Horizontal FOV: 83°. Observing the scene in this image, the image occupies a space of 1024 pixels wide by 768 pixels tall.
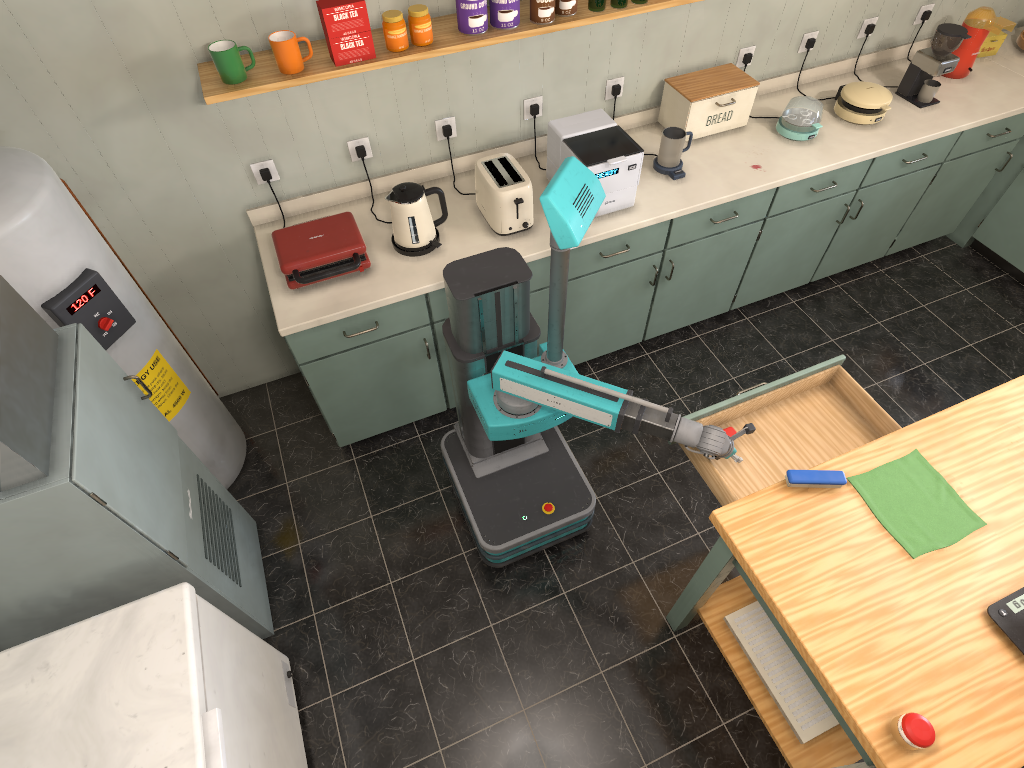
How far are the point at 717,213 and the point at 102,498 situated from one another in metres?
2.316

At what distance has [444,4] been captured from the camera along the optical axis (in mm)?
1989

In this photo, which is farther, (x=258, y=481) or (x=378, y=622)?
(x=258, y=481)

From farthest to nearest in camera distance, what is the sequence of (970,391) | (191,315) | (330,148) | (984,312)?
(984,312) → (970,391) → (191,315) → (330,148)

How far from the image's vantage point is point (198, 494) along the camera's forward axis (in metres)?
1.946

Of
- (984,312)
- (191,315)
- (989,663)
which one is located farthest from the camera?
(984,312)

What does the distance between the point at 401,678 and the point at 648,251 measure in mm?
1923

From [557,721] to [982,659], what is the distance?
1.282 metres

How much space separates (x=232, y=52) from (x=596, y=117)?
1271 millimetres

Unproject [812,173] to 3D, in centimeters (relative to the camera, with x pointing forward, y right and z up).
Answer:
(244.9, 126.3, 88.5)

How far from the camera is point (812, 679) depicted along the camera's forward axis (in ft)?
4.712

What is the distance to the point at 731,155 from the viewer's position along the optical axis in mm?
2515

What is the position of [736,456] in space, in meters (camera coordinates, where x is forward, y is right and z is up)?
(1.714, 0.661, -0.213)

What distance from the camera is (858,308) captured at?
10.445ft

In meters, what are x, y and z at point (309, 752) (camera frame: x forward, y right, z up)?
(1.992, -0.692, -1.260)

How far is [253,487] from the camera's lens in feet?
8.550

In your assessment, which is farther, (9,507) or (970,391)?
(970,391)

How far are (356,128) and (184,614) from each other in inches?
67.49

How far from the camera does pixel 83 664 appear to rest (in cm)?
138.5

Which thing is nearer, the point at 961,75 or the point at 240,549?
the point at 240,549

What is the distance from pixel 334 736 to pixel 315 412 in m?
1.404

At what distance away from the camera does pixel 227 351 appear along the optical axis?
107.02 inches

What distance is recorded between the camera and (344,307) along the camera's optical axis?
2012mm
